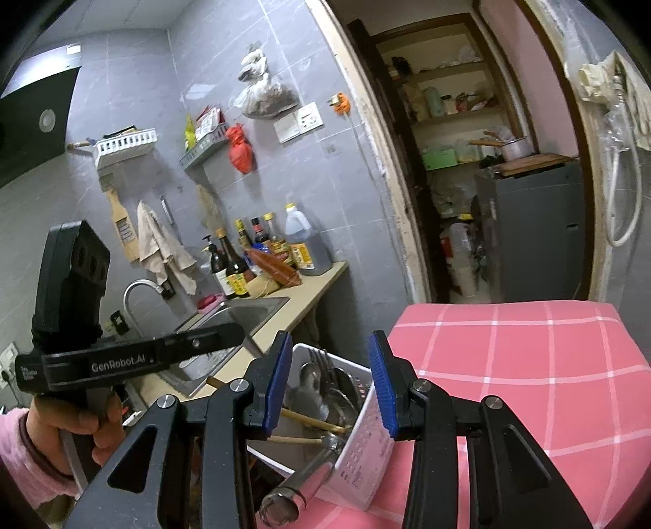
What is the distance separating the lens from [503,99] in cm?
111.5

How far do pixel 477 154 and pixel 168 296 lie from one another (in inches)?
80.30

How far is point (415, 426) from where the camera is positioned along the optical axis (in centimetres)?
6.0

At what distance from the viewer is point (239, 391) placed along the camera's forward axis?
74mm

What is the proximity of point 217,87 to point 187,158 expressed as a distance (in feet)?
1.094

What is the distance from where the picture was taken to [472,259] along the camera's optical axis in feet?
4.940

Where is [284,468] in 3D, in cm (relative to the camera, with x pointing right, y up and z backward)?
(-2.9, -13.4, -13.3)

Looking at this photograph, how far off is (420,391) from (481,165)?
190.1 centimetres

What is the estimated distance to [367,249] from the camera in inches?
32.57

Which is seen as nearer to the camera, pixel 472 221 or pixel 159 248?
pixel 159 248

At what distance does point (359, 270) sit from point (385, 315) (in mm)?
203

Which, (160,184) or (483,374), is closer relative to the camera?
(483,374)

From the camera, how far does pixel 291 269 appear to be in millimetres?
825

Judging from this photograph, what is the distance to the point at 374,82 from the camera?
0.667 meters

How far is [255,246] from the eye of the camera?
935mm

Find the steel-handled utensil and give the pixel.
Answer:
(303, 480)

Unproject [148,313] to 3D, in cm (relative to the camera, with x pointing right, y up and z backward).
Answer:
(-64.6, -14.2, -73.3)

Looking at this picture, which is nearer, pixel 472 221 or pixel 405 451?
pixel 405 451
